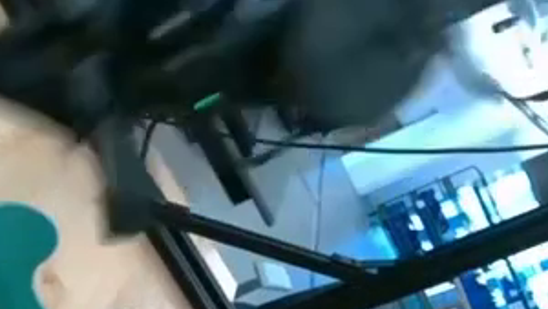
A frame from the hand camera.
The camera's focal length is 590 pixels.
From the viewpoint of this photo, pixel (x=477, y=192) is 464.3 centimetres away.
A string stretched from pixel (x=477, y=192) to pixel (x=95, y=306) would measure 440.2 centimetres.
Seen from the camera, pixel (x=95, y=306) lies at a depth of 57.7 centimetres.
